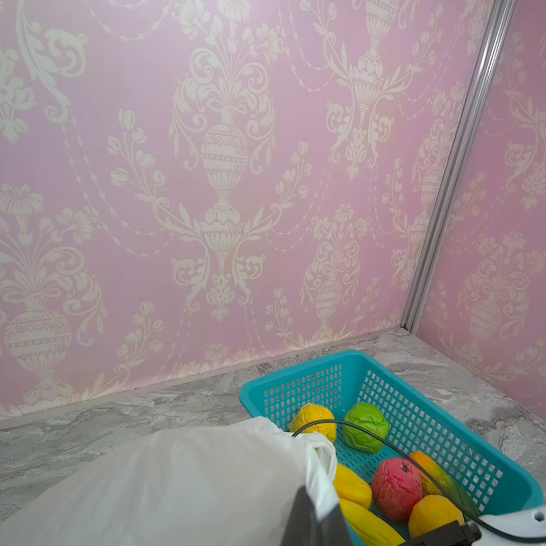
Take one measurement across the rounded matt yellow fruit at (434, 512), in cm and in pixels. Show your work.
Actual span ≈ 6.0 cm
Endpoints: (409, 520), (455, 506)
Span in pixels = √((455 − 409)² + (520 − 506)²) = 48 px
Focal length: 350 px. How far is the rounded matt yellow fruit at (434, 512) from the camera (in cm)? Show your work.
Depth = focal length × actual span ÷ span in pixels = 350 × 6.0 ÷ 48 = 43.8 cm
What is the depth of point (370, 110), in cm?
71.5
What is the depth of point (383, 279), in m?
0.950
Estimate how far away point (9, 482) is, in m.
0.448
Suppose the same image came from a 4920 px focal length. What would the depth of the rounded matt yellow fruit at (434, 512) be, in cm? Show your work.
Depth = focal length × actual span ÷ span in pixels = 4920 × 6.0 ÷ 48 = 615.0 cm
